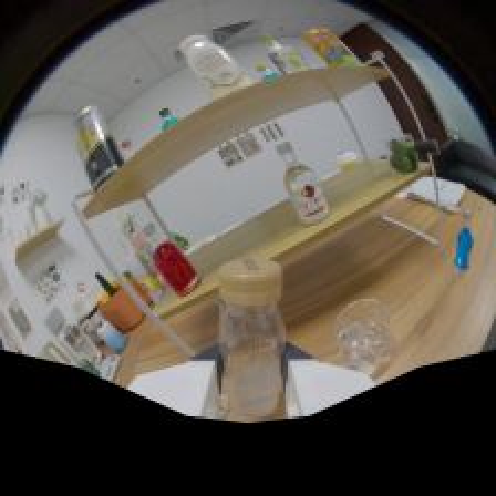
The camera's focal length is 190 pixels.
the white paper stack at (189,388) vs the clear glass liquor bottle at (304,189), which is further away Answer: clear glass liquor bottle
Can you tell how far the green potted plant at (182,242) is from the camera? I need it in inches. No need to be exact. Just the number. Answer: 55
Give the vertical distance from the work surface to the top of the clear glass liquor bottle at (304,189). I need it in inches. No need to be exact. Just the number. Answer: 10
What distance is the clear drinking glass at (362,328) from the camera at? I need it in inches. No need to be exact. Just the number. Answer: 7
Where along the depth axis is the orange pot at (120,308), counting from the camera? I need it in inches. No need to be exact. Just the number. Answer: 22
